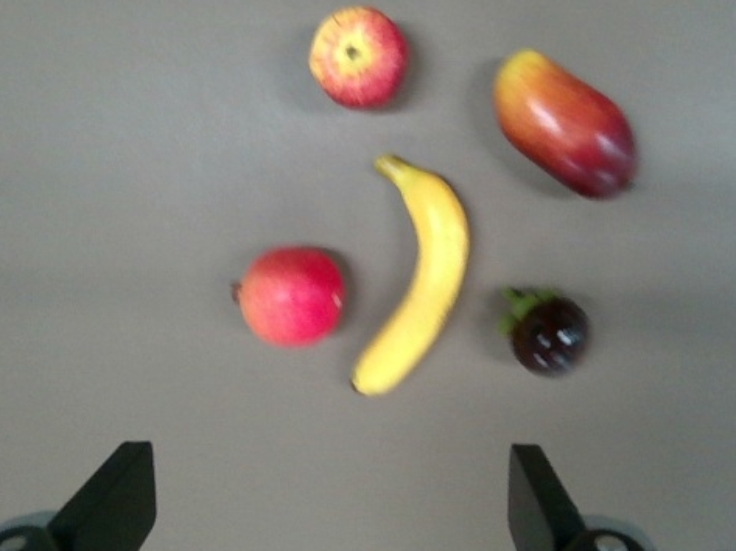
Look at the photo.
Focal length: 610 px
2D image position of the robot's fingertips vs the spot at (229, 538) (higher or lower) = higher
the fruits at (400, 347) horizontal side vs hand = right
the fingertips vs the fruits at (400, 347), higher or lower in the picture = lower
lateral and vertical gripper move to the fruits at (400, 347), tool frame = 34 millimeters right and 42 millimeters down
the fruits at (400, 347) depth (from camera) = 468 millimeters
